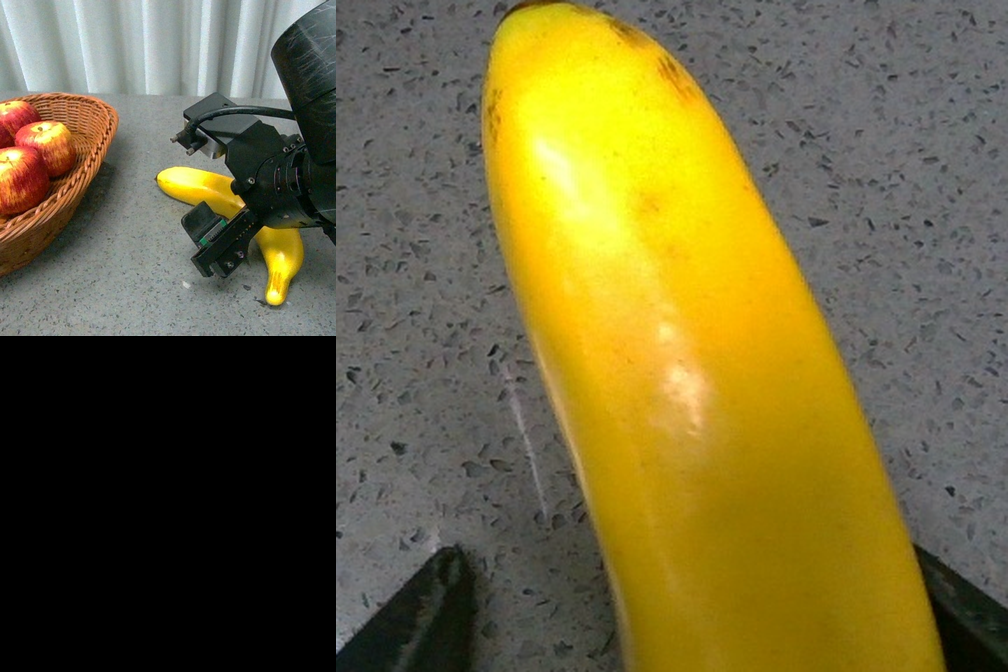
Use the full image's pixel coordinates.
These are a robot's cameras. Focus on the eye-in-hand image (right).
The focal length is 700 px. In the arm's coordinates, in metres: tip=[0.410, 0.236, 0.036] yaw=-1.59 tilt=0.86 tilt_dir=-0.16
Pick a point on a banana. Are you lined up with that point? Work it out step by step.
Banana: pixel (677, 327)
Going straight down, the gripper lands at: (644, 562)
Error right in the picture ~ -0.005 m, after correcting for the viewing angle (in raw pixels, the point is right of the landing spot)
Error up in the picture ~ 0.021 m
Picture right, in the arm's axes = (cos(yaw), sin(yaw)) = (cos(-1.59), sin(-1.59)) = (-0.019, -1.000)
Picture up, in the arm's axes = (-sin(yaw), cos(yaw)) = (1.000, -0.019)
Move = error right * picture right + error up * picture up = -0.005 * (-0.019, -1.000) + 0.021 * (1.000, -0.019) = (0.021, 0.005) m
Goal = tip + move = (0.410, 0.236) + (0.021, 0.005) = (0.431, 0.241) m
Distance to move = sqrt(0.021**2 + 0.005**2) = 0.022 m
Lined up (within 0.02 m)? 0.022 >= 0.02, so no
